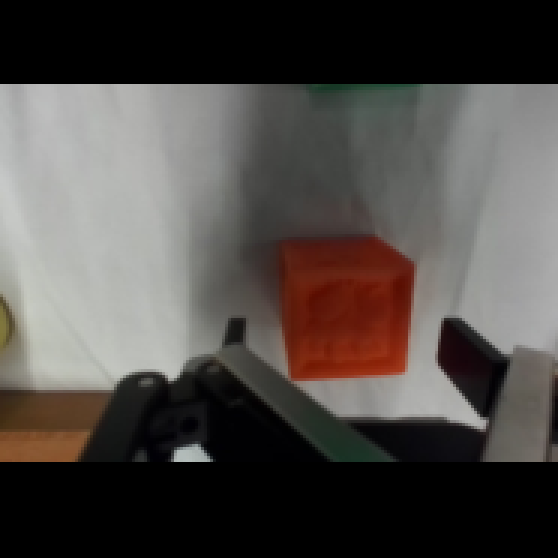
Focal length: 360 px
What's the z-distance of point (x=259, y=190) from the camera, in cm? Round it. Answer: Point (x=259, y=190) sits 19 centimetres from the camera.
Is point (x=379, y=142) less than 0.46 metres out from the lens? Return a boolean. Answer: true
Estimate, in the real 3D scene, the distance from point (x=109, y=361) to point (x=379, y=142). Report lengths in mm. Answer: The direct distance between point (x=109, y=361) and point (x=379, y=142) works out to 198 millimetres.
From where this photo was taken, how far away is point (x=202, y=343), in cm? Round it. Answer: The range from the camera to point (x=202, y=343) is 22 centimetres.
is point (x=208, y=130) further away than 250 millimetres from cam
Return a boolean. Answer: false
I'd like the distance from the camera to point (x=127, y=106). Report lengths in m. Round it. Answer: Measured from the camera, point (x=127, y=106) is 0.17 metres away.
